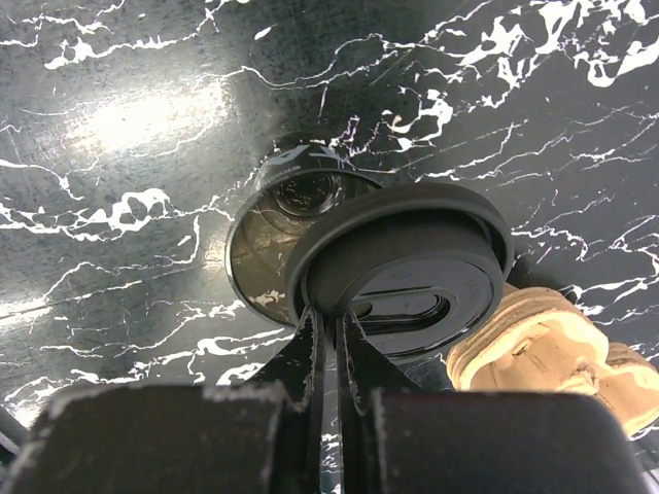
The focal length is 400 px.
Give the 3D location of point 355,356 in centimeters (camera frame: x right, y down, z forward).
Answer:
(0.5, 2.4, 9.2)

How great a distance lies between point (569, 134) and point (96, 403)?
1.055 ft

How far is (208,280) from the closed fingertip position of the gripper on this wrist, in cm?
17.2

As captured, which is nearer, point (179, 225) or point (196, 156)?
point (196, 156)

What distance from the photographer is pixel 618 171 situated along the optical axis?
0.986 ft

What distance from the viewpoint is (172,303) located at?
0.302 meters

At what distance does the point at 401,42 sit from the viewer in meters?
0.233

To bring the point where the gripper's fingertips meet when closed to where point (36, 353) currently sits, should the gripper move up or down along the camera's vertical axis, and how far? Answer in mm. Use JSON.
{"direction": "down", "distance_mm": 59}

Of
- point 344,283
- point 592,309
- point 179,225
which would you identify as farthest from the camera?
point 592,309

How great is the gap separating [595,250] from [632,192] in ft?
0.175

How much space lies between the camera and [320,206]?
0.272 metres

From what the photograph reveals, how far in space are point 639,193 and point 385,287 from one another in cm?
29.2

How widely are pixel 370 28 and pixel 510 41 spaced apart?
0.087m

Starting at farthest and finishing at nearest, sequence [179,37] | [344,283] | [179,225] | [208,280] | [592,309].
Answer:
[592,309] > [208,280] > [179,225] > [179,37] > [344,283]

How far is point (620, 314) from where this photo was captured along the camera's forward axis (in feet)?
1.258

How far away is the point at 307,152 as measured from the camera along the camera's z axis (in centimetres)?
21.0

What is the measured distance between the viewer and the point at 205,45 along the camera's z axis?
219 millimetres

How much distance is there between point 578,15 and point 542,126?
0.214 ft

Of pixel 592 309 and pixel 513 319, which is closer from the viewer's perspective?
pixel 513 319

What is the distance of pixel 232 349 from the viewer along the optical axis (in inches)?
13.12

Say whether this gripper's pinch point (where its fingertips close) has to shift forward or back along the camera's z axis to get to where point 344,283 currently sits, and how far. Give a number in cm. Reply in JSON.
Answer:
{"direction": "back", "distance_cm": 2.3}

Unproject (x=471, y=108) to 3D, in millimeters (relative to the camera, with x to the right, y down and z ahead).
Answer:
(89, -92, 259)

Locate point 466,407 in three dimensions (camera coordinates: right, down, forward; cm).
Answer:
(1.1, 1.3, 3.3)

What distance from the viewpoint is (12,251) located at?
0.262m

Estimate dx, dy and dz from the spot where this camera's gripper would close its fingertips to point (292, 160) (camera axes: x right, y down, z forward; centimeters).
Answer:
(-1.8, -6.5, 5.1)

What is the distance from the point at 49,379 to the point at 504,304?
358 mm
